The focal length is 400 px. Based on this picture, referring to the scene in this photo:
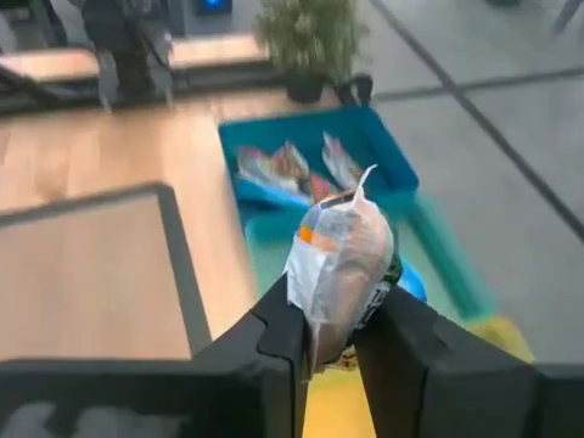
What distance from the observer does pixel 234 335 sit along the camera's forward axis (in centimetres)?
6.5

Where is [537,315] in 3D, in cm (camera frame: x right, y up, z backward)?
(91.3, -36.0, -145.8)

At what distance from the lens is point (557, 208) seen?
1779 mm

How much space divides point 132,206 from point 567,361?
152.3 cm

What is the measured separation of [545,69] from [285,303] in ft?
9.952

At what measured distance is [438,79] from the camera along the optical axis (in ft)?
7.542

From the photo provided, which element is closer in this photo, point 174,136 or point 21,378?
point 21,378

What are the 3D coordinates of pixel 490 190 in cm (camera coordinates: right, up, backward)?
(92.0, 13.3, -181.1)

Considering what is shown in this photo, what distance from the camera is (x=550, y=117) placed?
2.178 m

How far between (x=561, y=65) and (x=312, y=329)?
10.388ft

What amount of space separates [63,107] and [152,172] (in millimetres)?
225

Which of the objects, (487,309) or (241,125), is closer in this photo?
(487,309)

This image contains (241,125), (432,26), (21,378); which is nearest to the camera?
(21,378)

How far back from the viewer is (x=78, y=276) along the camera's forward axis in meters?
0.491

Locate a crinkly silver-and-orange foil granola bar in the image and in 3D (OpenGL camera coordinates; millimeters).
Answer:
(340,274), at (9, -11, -76)

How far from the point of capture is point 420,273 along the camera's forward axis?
1.732 feet

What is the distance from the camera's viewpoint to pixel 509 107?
7.211 feet

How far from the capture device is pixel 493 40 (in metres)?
2.629
